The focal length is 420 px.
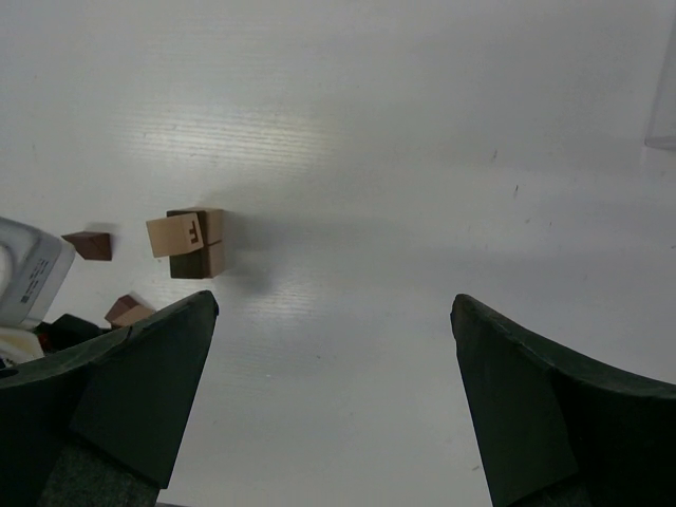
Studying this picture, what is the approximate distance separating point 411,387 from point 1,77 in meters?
0.494

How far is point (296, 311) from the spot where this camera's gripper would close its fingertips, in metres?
0.262

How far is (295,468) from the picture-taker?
17.16 inches

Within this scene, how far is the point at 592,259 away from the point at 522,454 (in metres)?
0.334

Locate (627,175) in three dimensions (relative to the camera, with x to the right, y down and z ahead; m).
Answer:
(0.242, -0.065, 0.352)

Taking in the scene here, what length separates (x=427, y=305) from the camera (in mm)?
391

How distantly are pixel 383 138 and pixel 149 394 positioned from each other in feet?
1.014

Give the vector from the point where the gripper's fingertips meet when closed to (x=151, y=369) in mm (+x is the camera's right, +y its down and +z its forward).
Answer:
(-44, 11, -46)

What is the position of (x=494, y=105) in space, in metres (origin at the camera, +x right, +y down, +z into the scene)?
(0.127, -0.125, 0.354)

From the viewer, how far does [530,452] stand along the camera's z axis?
0.085 meters

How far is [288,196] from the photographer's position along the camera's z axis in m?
0.385

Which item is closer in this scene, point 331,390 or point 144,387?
point 144,387

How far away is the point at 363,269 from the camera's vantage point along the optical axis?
391 millimetres

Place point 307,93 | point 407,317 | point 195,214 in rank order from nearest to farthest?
point 195,214 → point 307,93 → point 407,317

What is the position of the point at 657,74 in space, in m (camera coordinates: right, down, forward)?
(0.256, -0.145, 0.337)

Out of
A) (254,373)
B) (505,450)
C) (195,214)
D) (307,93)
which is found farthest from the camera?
(254,373)

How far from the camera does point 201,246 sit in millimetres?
352

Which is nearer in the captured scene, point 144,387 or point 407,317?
point 144,387

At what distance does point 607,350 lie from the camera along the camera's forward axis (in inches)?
14.96

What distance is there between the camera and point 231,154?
38.3 centimetres

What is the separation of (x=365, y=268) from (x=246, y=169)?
0.474 feet

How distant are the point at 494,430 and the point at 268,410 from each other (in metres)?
0.362

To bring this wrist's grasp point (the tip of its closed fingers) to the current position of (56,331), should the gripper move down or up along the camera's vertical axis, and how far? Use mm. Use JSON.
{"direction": "down", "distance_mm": 21}

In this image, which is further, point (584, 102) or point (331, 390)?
point (331, 390)

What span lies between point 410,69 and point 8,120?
387mm

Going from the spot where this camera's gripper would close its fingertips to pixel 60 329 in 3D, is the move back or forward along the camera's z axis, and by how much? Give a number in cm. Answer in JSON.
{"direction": "forward", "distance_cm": 5.7}

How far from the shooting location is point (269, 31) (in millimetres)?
361
